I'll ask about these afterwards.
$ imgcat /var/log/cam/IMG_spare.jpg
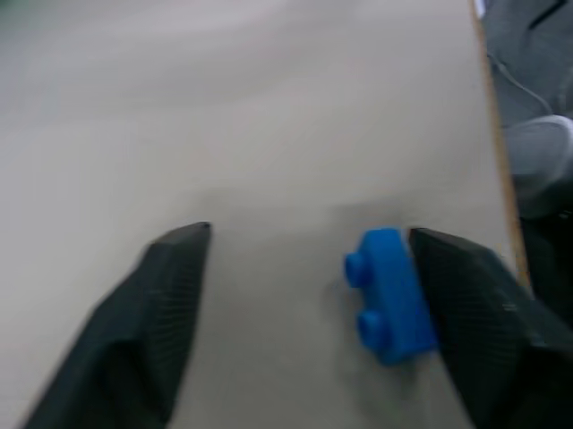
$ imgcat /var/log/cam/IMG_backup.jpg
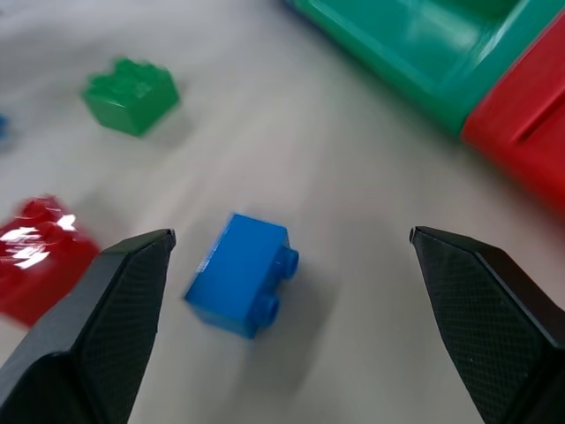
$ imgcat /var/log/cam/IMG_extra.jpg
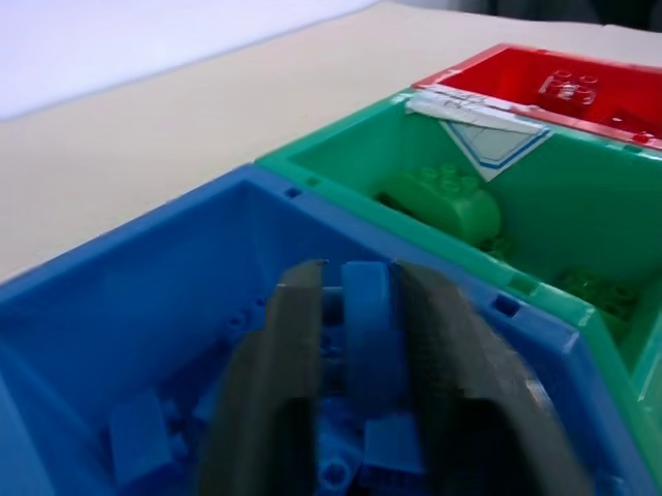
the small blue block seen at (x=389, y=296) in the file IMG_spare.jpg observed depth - 82 mm
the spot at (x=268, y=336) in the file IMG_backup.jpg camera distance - 105 mm
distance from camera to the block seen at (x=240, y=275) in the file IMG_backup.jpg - 101 mm
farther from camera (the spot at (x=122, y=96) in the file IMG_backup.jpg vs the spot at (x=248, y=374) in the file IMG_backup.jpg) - The spot at (x=122, y=96) in the file IMG_backup.jpg
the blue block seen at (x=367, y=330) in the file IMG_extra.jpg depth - 81 mm
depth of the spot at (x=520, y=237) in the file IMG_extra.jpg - 239 mm
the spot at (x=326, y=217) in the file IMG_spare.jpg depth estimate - 106 mm
